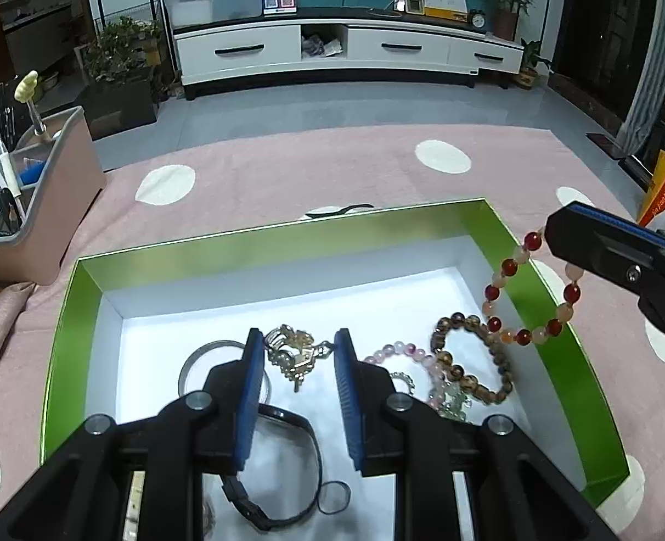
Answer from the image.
| more remote of point column 492, row 52 and point column 172, row 429 | point column 492, row 52 |
| shallower of point column 313, row 436 and point column 149, row 218 | point column 313, row 436 |
| depth order point column 208, row 86 vs point column 219, row 236 - farther | point column 208, row 86 |
| range to point column 400, row 457 | 0.069 metres |
| direct distance point column 172, row 429–point column 219, row 236 | 0.132 metres |
